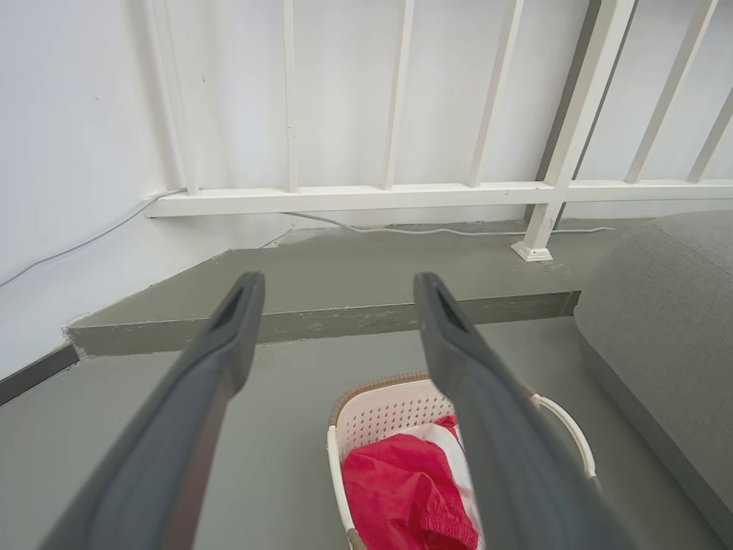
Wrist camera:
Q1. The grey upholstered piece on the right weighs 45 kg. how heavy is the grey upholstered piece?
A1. It weighs 45 kg.

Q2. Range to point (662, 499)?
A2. about 558 mm

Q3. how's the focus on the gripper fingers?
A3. Soft and blurry

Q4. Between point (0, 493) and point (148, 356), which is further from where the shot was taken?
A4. point (148, 356)

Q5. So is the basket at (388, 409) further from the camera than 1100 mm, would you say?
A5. nope

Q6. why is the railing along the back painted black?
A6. The railing is white, not black.

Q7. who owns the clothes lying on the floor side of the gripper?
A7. Can't tell from the photo

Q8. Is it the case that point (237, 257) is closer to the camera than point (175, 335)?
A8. nope

